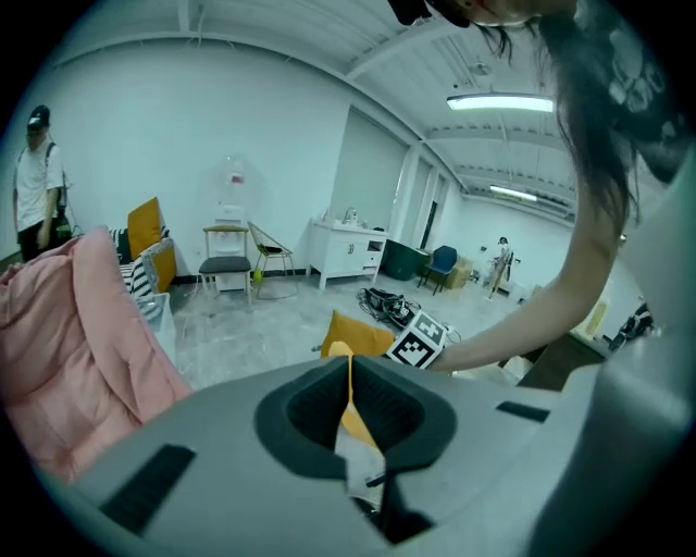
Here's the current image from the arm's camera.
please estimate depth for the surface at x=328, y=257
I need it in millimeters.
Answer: It's about 1852 mm away.
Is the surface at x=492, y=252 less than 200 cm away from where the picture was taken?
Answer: no
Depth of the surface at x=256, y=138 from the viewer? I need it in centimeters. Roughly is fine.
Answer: Roughly 123 cm from the viewpoint.
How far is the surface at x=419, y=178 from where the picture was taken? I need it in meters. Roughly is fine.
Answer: Depth: 3.05 m.
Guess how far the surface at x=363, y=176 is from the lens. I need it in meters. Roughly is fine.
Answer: It's 2.26 m away.
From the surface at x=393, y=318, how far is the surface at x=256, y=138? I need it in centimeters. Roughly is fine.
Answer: ~228 cm
